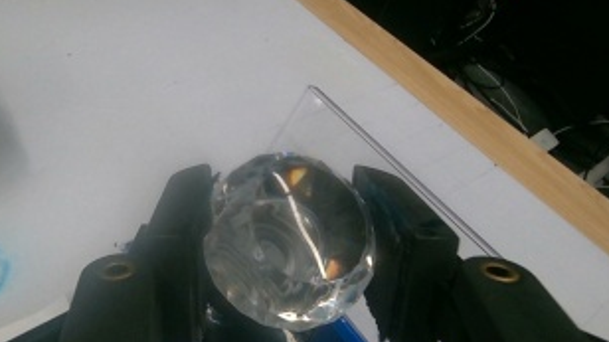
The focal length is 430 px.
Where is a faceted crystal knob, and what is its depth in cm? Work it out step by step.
Pixel: (289, 244)
Edge pixels: (288, 155), (288, 329)
Size in the image = 329 - 155 = 174 px
True size ≈ 3.6 cm
Depth = focal length * true size / size in the image = 430 * 3.6 / 174 = 8.9 cm
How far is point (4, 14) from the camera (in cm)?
39.0
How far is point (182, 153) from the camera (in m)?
0.317
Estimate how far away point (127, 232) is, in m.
0.267
